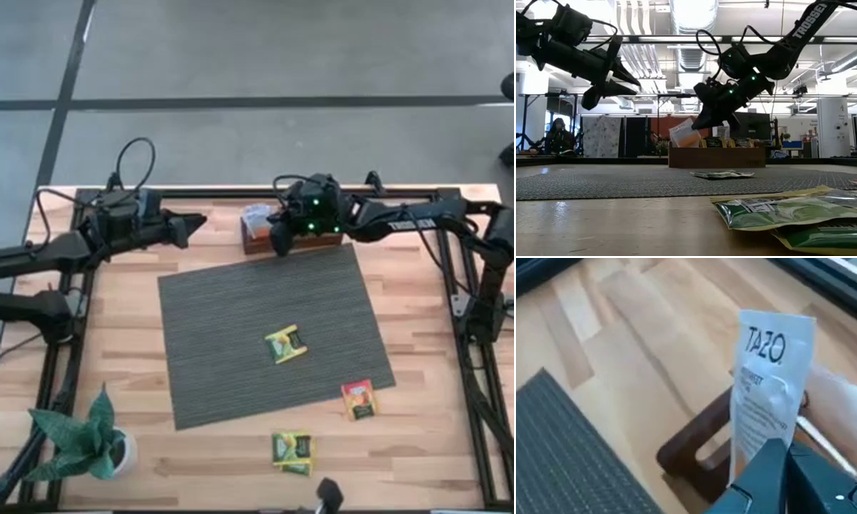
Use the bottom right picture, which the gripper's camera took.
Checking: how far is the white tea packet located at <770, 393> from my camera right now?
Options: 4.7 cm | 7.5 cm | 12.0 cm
12.0 cm
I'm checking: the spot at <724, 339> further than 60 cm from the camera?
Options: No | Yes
No
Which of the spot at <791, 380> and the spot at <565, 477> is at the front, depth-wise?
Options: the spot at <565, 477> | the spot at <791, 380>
the spot at <791, 380>
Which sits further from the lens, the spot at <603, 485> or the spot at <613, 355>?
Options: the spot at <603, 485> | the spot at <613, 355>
the spot at <613, 355>
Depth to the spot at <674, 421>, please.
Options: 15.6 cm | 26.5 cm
26.5 cm
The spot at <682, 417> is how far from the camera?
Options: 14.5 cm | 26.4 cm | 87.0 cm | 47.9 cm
26.4 cm
